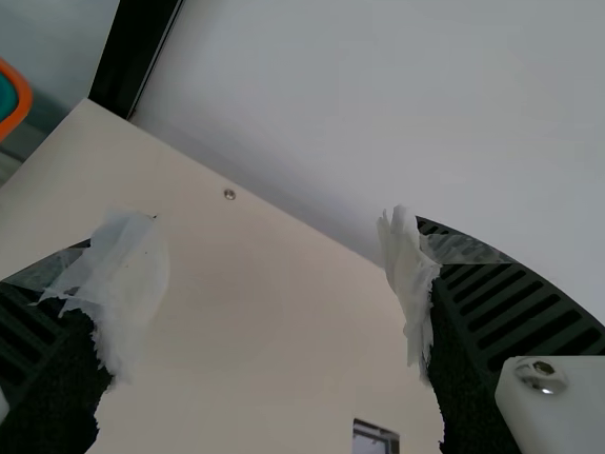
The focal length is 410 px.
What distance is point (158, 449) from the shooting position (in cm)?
29.7

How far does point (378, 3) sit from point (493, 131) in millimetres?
187

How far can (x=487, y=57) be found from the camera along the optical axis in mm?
391

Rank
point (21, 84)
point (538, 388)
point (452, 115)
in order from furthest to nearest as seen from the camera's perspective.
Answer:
1. point (452, 115)
2. point (21, 84)
3. point (538, 388)

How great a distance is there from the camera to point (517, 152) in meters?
0.46

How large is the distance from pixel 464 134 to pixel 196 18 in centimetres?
30.4

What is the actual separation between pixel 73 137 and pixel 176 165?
101 millimetres

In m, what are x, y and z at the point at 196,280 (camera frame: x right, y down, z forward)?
(-0.100, 0.050, 0.386)

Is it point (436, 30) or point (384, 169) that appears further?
point (384, 169)

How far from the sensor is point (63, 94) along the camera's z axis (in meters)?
0.45

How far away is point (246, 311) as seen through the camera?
1.320 feet

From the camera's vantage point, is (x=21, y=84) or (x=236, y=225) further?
(x=236, y=225)

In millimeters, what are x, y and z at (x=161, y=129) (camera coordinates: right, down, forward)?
(-164, -114, 477)

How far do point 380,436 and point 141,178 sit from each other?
0.36 m

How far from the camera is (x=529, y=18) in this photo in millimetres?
363

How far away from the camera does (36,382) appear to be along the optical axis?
73mm

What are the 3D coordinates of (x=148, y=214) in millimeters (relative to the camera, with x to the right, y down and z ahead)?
(-147, -12, 392)

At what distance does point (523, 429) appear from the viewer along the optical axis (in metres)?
0.06

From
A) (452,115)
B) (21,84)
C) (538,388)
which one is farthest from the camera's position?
(452,115)

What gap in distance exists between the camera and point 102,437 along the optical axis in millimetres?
281

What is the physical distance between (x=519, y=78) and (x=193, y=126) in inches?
13.81

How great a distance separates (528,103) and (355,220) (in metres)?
0.24

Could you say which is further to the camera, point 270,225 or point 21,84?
point 270,225
